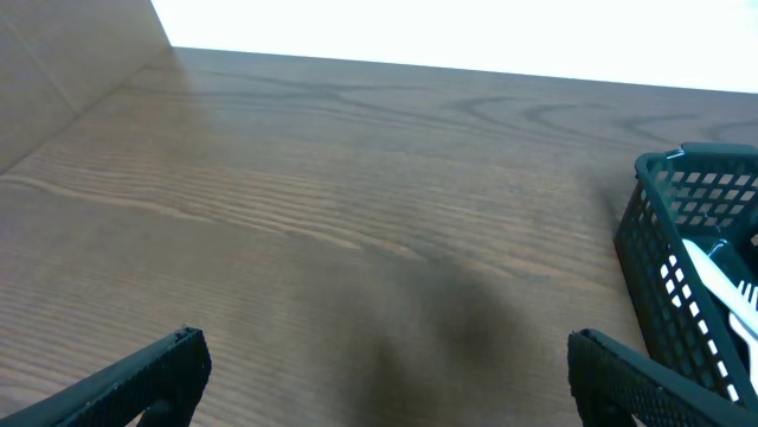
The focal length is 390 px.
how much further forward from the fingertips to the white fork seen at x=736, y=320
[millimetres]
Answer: Around 150 millimetres to go.
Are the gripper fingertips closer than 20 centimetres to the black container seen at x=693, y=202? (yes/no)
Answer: No
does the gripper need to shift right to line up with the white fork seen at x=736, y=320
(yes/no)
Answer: Yes
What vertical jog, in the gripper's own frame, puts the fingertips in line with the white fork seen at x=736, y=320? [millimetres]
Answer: The TCP, moving up or down in the tool frame to center on the white fork seen at x=736, y=320, needs to go 124 millimetres down.
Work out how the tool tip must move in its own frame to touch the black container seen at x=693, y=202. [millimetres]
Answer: Move 264 millimetres right, 60 millimetres down and 224 millimetres forward.
